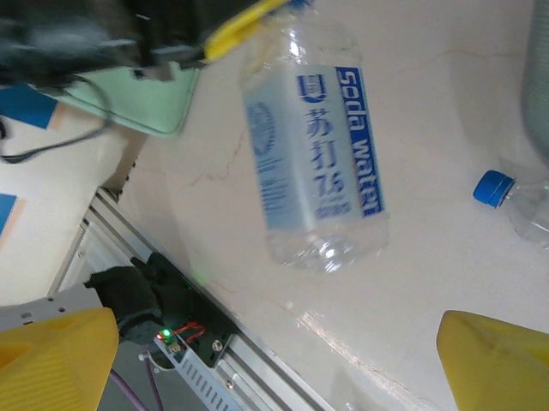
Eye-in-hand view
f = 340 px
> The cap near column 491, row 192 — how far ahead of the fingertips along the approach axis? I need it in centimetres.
20.1 centimetres
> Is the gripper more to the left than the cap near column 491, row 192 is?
yep
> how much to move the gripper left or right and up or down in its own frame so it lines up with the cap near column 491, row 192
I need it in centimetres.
right: 18.8 centimetres, then down: 4.9 centimetres
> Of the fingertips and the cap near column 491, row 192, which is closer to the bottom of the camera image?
the fingertips
